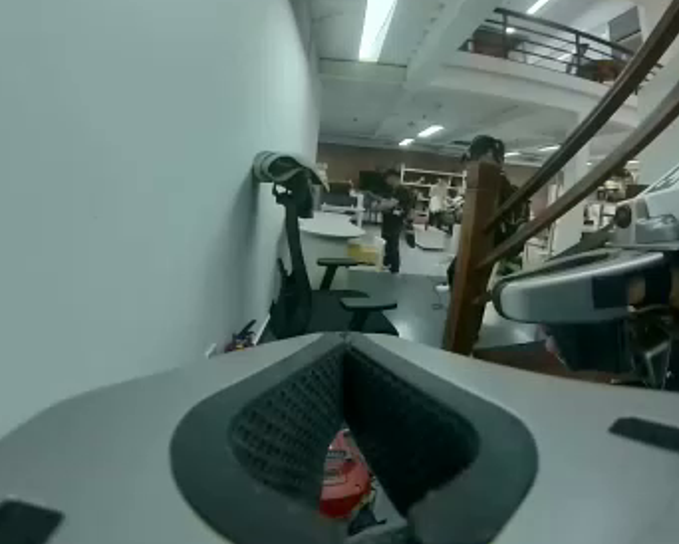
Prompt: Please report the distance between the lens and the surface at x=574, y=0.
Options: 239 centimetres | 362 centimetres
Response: 239 centimetres

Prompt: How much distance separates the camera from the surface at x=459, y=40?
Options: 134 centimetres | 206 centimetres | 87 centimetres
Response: 206 centimetres

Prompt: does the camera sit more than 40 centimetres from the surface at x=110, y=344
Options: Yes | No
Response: Yes

